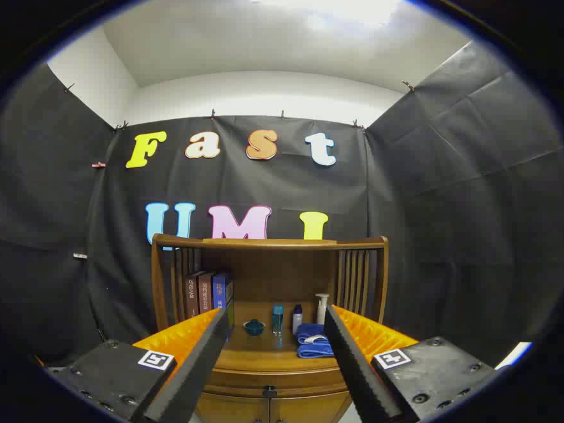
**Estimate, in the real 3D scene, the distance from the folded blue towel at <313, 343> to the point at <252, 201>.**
about 38.0 inches

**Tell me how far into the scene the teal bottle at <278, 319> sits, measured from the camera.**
about 24.9 inches

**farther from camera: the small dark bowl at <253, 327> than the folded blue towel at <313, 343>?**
yes

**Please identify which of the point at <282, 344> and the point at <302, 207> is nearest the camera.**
the point at <282, 344>

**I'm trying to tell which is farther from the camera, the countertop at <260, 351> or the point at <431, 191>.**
the point at <431, 191>

